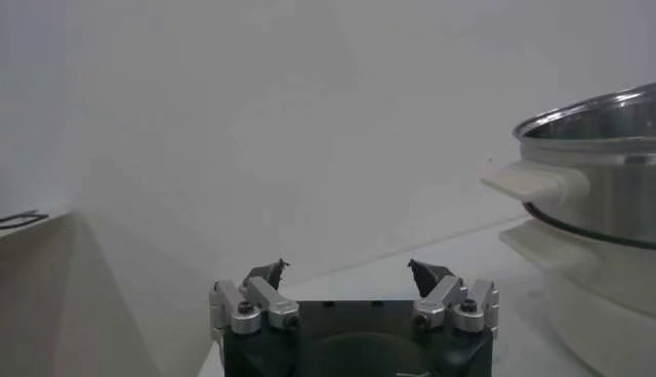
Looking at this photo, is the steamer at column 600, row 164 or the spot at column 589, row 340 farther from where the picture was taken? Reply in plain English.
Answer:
The spot at column 589, row 340 is more distant.
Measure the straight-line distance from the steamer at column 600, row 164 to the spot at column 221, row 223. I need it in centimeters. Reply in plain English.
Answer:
Straight line: 55 cm.
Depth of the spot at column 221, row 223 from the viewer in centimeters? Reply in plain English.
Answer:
Its depth is about 61 cm.
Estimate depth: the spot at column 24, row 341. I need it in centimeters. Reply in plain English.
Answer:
64 cm, roughly.
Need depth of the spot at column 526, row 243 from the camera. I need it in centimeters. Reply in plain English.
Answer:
That's 29 cm.
